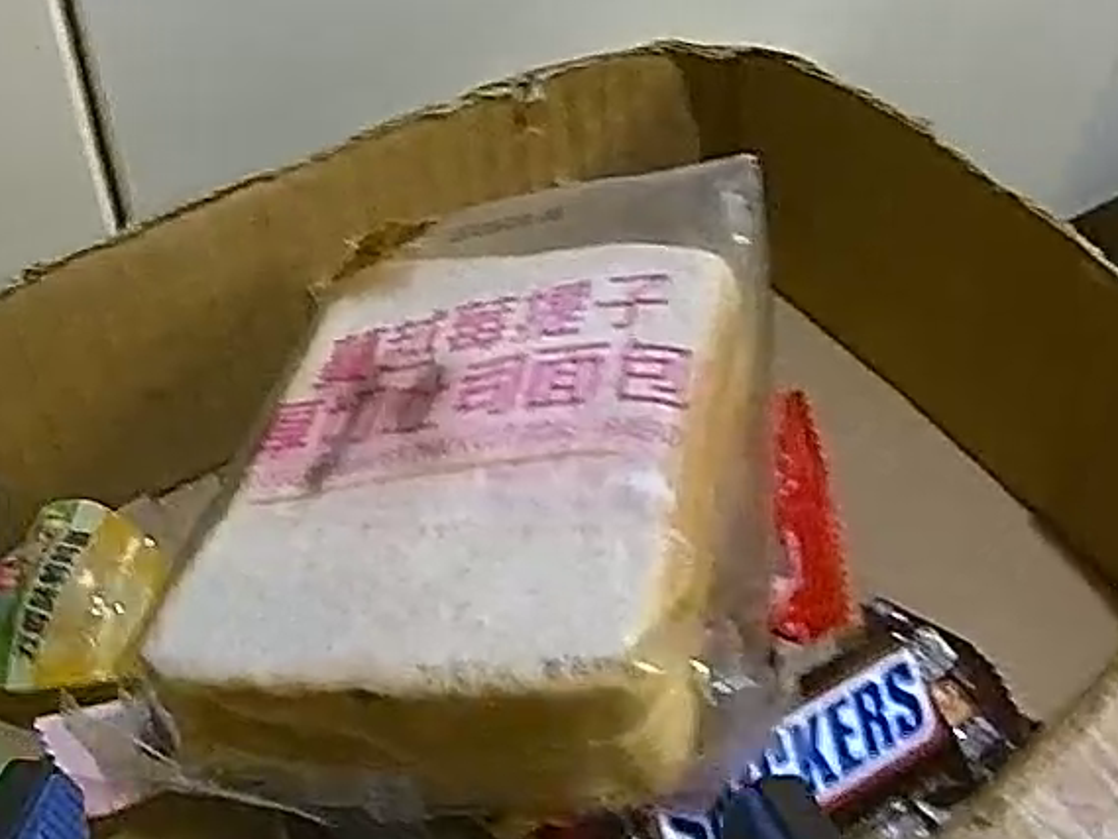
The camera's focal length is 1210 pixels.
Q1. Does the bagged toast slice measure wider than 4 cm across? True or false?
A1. true

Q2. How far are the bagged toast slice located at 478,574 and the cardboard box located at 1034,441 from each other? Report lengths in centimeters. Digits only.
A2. 14.6

